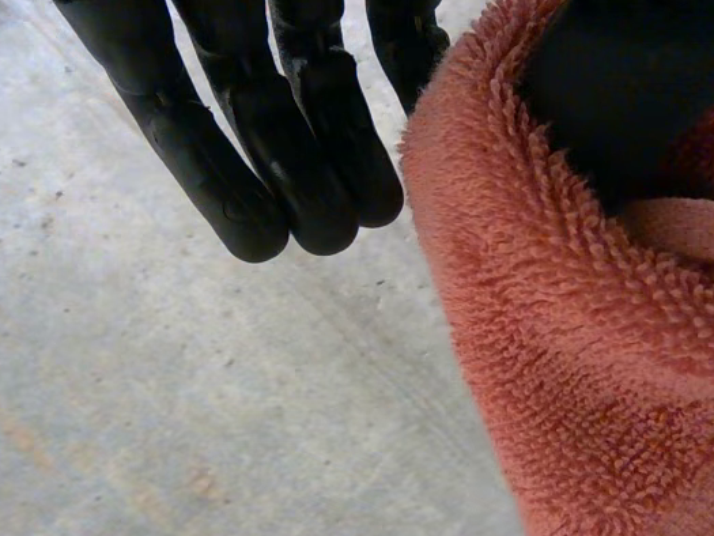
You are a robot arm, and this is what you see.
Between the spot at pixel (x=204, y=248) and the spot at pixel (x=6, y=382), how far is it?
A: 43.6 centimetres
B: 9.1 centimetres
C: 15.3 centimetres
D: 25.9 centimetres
D
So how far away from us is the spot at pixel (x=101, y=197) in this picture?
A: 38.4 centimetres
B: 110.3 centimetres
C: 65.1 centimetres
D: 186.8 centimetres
C
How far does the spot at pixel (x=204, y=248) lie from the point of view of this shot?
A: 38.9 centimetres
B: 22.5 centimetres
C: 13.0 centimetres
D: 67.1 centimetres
D
